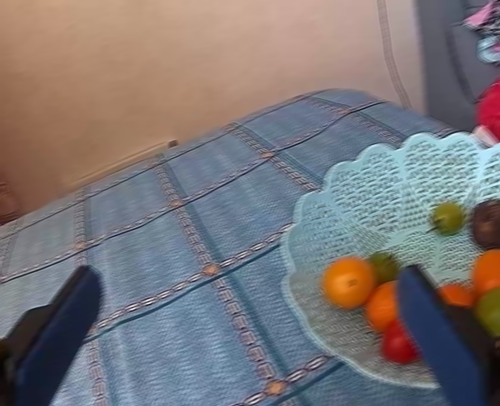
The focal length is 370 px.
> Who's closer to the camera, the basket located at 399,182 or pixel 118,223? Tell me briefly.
Closer: the basket located at 399,182
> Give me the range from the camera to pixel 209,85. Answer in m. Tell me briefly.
Around 1.155 m.
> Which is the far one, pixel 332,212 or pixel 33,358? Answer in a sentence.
That's pixel 332,212.
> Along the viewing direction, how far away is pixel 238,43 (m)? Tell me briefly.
About 1.119 m from the camera.
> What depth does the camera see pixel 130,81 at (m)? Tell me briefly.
Roughly 1.050 m from the viewpoint.
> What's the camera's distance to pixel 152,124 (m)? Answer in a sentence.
Pixel 152,124 sits about 1.145 m away.
